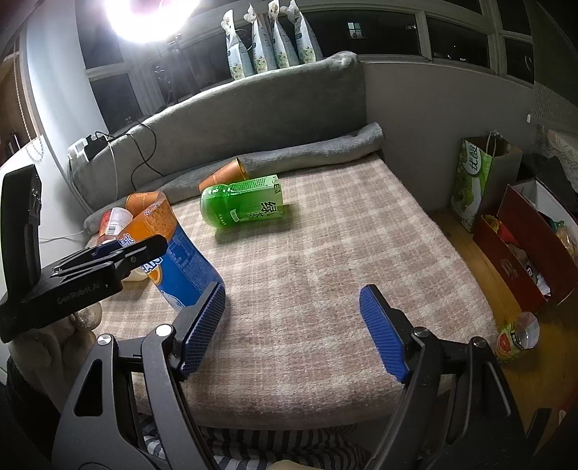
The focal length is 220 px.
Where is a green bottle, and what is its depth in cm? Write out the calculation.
Position in the image: (251, 199)
Edge pixels: (238, 182), (244, 221)
Apparent size = sqrt((244 - 238)^2 + (221 - 182)^2) = 39 px
True size ≈ 5.8 cm
Depth = focal length * true size / apparent size = 220 * 5.8 / 39 = 32.7 cm
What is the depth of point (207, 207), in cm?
31.1
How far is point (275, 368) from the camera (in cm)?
17.5
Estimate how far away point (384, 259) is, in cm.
23.4
